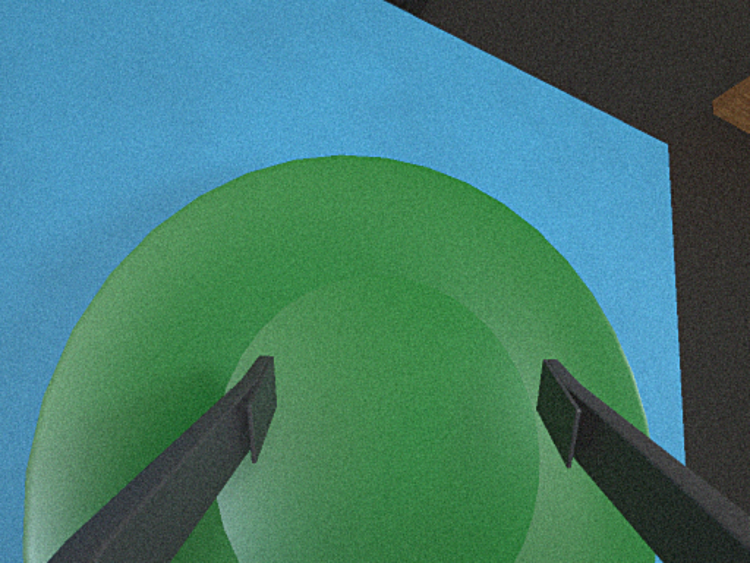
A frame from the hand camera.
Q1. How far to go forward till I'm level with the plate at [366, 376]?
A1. 0.023 meters

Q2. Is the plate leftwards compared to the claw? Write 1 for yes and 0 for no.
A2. 1

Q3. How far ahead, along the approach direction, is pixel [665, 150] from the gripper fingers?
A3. 0.194 meters

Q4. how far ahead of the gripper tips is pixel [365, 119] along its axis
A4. 0.108 meters

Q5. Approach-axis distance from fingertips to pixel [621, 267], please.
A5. 0.117 meters

